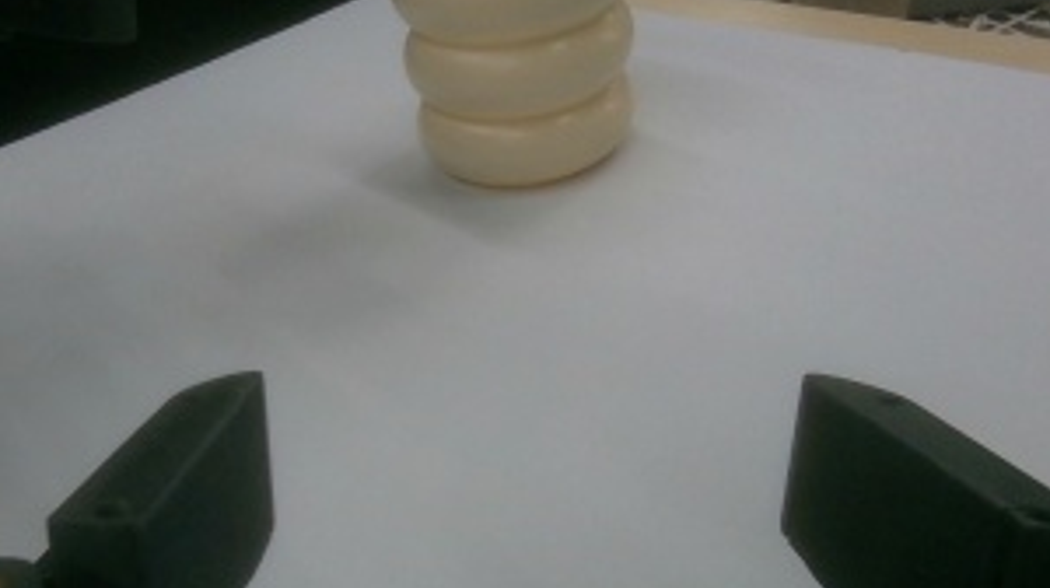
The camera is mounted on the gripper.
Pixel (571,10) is 74mm above the table.
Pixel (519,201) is 0mm above the table.
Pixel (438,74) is 52mm above the table.
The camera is 177mm above the table.
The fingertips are 96mm off the table.
